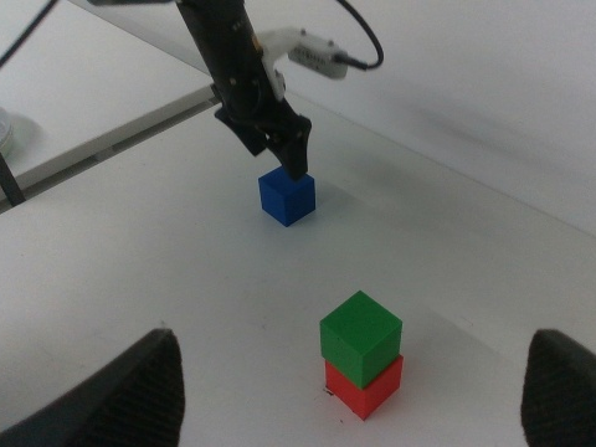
Operator: the spot at pixel 451,279 further from lens than the spot at pixel 438,138
Robot: no
Operator: the spot at pixel 517,306 further from lens than the spot at pixel 345,222
Robot: no
Operator: the spot at pixel 430,122 further from lens than the spot at pixel 164,349
Robot: yes
Operator: Give the 3D distance separating the spot at pixel 345,222 and the spot at pixel 438,138. Reply in plain English.
Robot: In the real scene, the spot at pixel 345,222 and the spot at pixel 438,138 are separated by 18.5 centimeters, point to point.
Operator: From the camera, how far is the spot at pixel 544,189? Reply in plain English.
Robot: Measured from the camera, the spot at pixel 544,189 is 68.1 centimeters away.
Operator: dist the spot at pixel 544,189 to the spot at pixel 430,122? Reply in plain English.
Robot: The spot at pixel 544,189 and the spot at pixel 430,122 sit about 17.2 centimeters from each other.
